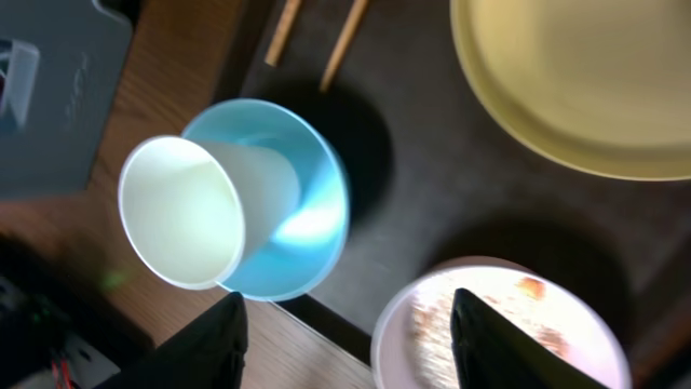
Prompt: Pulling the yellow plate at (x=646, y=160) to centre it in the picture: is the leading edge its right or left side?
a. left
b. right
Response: a.

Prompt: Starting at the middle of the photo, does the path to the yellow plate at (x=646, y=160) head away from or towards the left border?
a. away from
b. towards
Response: a.

